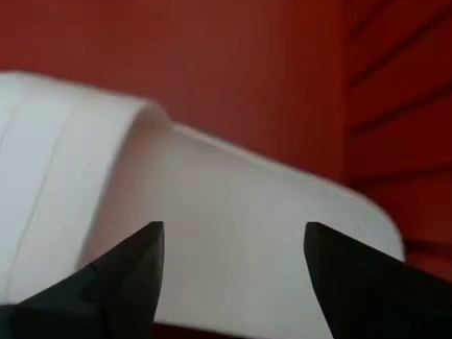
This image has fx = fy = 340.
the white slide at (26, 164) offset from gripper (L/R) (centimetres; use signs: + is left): 7.5
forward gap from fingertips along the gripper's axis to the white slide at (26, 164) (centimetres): 2.3
